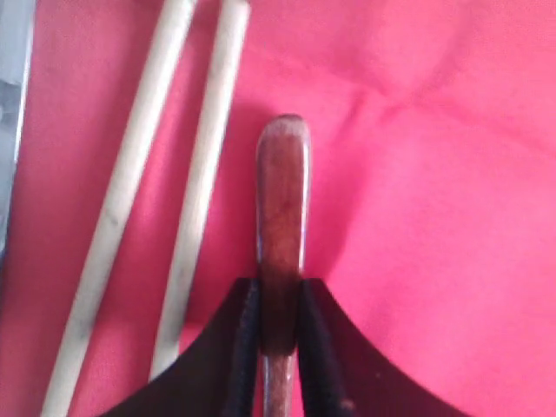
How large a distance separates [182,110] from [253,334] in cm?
6.0

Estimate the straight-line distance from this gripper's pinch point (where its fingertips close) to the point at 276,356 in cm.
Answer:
1.2

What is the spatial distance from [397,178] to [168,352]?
0.274ft

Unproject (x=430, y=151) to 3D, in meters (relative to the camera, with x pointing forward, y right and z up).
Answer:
(0.126, 0.045, 0.012)

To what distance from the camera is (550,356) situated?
14.7cm

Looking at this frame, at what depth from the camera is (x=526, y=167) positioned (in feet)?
0.433

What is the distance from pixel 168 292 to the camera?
12.2 centimetres

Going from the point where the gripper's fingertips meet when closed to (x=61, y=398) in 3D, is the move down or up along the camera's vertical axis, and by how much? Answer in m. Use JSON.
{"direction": "down", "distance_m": 0.025}

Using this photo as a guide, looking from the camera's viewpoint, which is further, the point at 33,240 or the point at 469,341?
the point at 469,341

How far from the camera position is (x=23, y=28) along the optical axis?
0.340 ft

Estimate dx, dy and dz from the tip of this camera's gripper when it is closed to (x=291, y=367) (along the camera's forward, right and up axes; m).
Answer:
(0.002, 0.003, -0.016)

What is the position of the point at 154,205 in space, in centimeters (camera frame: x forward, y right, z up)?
(11.8, -3.4, -0.4)

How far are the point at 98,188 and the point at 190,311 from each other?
0.142ft

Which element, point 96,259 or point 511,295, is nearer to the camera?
point 96,259

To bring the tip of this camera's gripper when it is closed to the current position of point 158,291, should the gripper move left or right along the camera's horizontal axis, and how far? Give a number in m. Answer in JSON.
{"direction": "left", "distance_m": 0.035}

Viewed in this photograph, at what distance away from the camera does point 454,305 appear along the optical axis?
0.450 ft

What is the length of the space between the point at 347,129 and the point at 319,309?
5.2 centimetres

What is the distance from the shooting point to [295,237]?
0.110 meters

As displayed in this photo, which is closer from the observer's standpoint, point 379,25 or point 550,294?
point 379,25

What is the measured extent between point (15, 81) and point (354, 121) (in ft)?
0.288

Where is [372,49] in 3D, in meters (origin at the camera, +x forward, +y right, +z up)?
(0.118, 0.026, 0.039)

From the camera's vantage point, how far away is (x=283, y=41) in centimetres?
11.4

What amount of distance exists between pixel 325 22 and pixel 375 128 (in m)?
0.032

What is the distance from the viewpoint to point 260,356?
0.121 meters

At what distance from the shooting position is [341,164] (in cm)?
12.3
